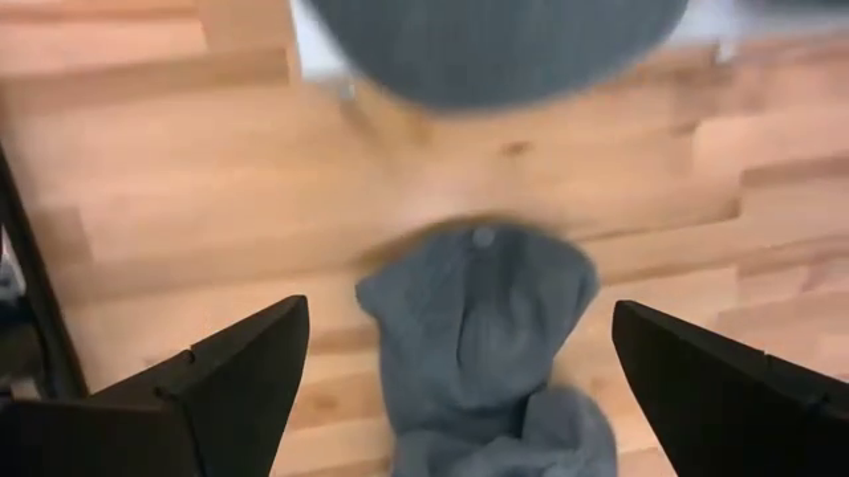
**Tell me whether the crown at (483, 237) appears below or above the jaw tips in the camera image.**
above

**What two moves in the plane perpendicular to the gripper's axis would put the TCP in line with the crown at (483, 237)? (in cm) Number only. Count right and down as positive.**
3.6, 6.5

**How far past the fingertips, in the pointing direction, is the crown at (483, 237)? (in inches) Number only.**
9.8

